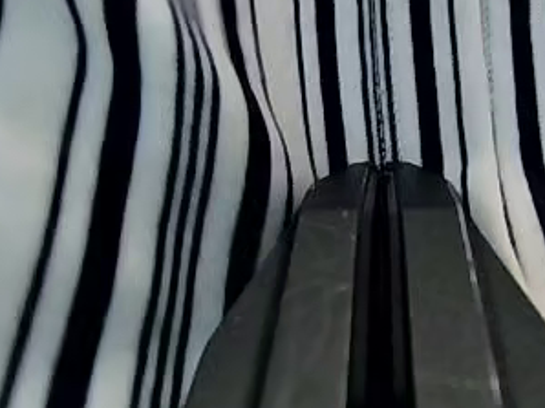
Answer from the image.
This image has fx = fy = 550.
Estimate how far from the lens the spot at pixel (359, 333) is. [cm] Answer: 6.2 centimetres
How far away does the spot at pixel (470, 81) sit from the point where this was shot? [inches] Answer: 3.9 inches
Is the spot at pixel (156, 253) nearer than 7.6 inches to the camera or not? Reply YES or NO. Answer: YES
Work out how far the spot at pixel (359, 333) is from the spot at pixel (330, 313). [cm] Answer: 0.4 centimetres
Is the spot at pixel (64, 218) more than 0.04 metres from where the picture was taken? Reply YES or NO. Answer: YES
